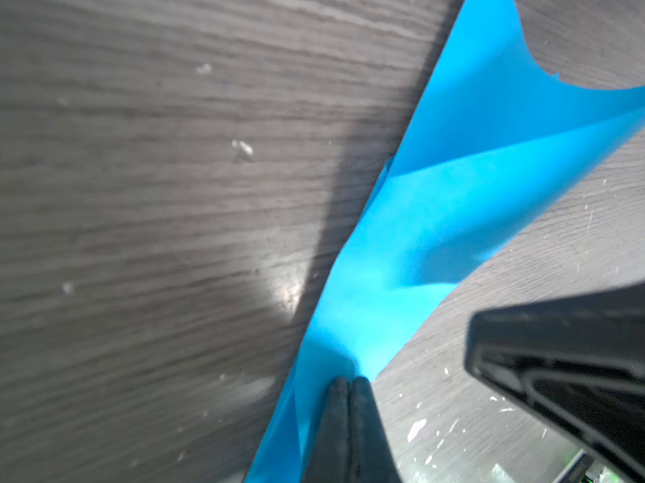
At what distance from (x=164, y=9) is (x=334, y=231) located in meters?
0.055

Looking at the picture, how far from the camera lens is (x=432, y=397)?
13.0 cm

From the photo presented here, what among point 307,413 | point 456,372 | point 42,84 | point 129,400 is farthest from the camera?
point 456,372

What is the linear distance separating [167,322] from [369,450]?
5.1 centimetres

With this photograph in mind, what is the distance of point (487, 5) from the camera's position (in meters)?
0.078

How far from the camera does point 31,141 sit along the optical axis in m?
0.050

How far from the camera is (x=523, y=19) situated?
3.50 inches

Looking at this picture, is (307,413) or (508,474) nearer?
(307,413)

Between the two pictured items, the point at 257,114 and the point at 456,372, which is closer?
the point at 257,114

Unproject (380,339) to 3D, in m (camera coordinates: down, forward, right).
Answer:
(0.030, 0.098, 0.020)

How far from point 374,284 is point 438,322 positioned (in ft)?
0.148

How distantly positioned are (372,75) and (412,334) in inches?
3.21

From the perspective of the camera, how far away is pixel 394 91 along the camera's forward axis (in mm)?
76

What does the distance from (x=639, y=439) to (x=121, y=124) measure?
5.02 inches

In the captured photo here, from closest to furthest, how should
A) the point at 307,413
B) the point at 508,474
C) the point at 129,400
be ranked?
1. the point at 129,400
2. the point at 307,413
3. the point at 508,474

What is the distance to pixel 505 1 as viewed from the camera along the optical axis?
8.0 centimetres

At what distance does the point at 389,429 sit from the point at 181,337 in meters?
0.093

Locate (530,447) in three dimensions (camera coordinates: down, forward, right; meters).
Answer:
(0.150, 0.221, 0.163)

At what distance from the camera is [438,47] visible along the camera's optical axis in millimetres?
78

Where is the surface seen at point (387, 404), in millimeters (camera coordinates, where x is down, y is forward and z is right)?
(59, 115, 26)

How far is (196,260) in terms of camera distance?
0.067m

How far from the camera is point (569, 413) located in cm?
6.6

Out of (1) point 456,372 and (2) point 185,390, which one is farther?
(1) point 456,372
